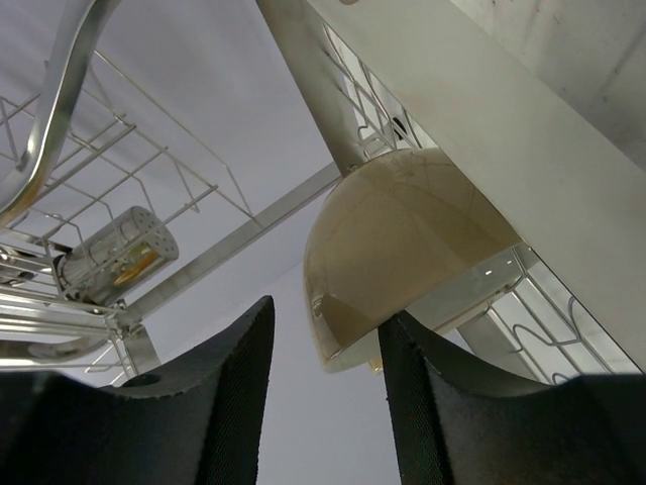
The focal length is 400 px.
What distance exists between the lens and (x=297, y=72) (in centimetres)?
25.4

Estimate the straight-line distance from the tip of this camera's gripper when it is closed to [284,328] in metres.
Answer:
0.748

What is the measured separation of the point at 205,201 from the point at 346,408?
504 millimetres

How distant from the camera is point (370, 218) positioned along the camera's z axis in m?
0.138

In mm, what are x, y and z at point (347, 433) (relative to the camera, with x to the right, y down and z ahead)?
(33, 364, 778)

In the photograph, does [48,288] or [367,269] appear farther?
[48,288]

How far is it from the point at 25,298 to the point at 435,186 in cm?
33.6

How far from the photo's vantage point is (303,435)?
2.616ft

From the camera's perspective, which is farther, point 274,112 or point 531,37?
point 274,112

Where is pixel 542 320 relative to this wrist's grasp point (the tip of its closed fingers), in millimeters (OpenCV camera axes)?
(120, 22, 72)

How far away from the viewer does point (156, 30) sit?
1.067 feet

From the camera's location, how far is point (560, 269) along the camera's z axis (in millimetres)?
84

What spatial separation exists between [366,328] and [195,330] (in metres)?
0.843

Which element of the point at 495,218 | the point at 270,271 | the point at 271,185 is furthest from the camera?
the point at 270,271

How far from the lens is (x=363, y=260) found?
13.3 cm

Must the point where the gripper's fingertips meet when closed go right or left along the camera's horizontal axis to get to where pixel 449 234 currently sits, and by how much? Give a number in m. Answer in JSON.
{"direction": "right", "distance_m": 0.038}

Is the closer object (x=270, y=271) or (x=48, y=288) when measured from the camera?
(x=48, y=288)

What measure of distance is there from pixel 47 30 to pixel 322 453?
77.2 cm

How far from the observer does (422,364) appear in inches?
3.28

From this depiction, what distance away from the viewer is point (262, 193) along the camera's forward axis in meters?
0.600

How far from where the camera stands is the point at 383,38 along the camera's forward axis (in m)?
0.113

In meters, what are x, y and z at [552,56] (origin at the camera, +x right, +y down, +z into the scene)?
(0.085, -0.074, 0.150)

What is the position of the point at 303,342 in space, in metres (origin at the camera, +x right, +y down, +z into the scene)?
(-0.059, 0.200, 0.854)

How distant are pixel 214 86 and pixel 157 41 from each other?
2.85 inches

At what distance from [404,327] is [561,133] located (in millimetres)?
62

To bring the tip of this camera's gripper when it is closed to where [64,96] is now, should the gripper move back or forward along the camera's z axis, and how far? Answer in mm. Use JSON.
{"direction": "forward", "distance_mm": 44}

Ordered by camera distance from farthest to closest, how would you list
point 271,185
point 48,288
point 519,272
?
point 271,185 → point 48,288 → point 519,272
